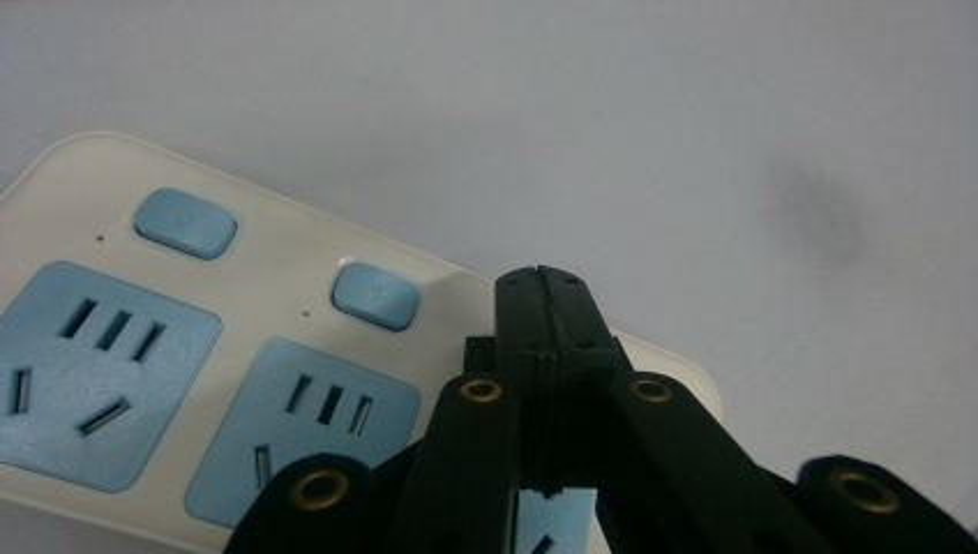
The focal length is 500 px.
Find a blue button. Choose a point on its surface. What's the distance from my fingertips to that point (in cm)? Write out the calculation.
Where the fingertips would meet: at (531, 310), depth ≈ 11.4 cm
Blue button: at (374, 294), depth ≈ 11.1 cm
Ahead = object depth − fingertip depth = 11.1 − 11.4 = -0.3 cm
Right of the fingertips ≈ -3.5 cm
Down from the fingertips ≈ -0.4 cm
Total distance = √(ahead² + right² + down²) = √((-0.3)² + (-3.5)² + (-0.4)²) = 3.5 cm
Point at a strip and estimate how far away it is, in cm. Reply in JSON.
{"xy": [289, 335], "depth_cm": 10.3}
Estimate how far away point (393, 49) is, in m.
0.18
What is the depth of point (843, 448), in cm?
17.3
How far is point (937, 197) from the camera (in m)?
0.25
